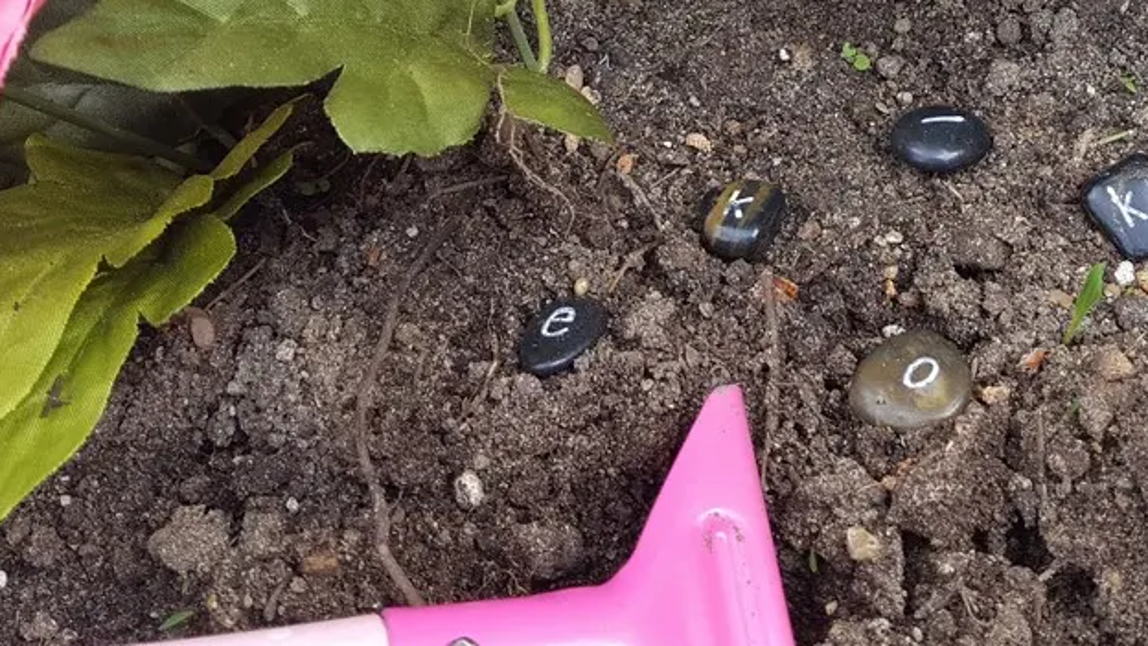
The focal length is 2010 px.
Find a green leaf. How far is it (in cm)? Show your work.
Position in the image: (317, 4)
Edges: (46, 35), (488, 13)
Apparent size = √((488 − 46)² + (35 − 13)²) = 443 px
Actual size ≈ 6.8 cm
Distance = focal length × actual size / apparent size = 2010 × 6.8 / 443 = 30.9 cm
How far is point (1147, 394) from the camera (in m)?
0.36
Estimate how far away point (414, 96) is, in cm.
31.0
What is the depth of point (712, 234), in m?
0.38
